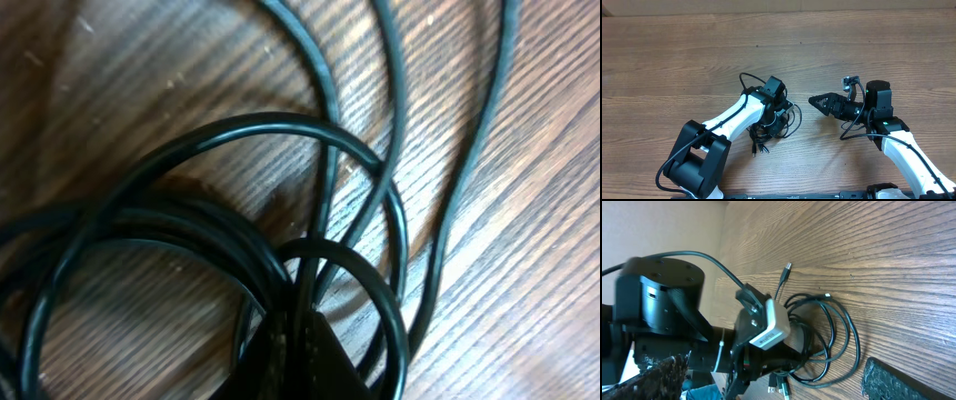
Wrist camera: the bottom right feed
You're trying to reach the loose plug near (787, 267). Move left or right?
Right!
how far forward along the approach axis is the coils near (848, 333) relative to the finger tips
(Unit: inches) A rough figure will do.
Looks like 5 in.
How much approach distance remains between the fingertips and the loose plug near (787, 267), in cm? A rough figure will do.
28 cm in the pointing direction.
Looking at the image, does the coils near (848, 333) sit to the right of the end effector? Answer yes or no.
yes
